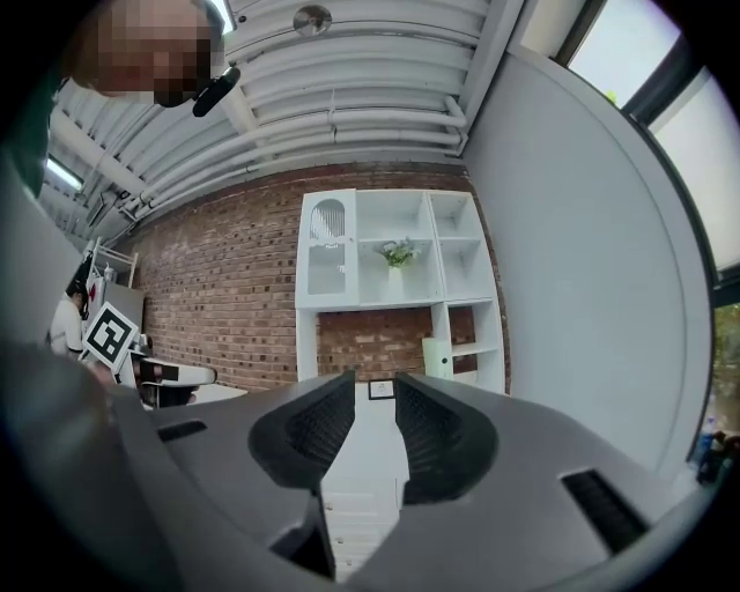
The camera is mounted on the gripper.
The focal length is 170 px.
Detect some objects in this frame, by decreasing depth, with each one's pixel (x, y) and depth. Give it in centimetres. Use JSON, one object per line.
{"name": "small white framed card", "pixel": [378, 390], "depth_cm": 92.5}
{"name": "white vase", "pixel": [396, 291], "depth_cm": 88.0}
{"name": "green plant", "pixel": [400, 253], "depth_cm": 84.2}
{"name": "white shelf cabinet", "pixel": [341, 267], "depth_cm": 83.2}

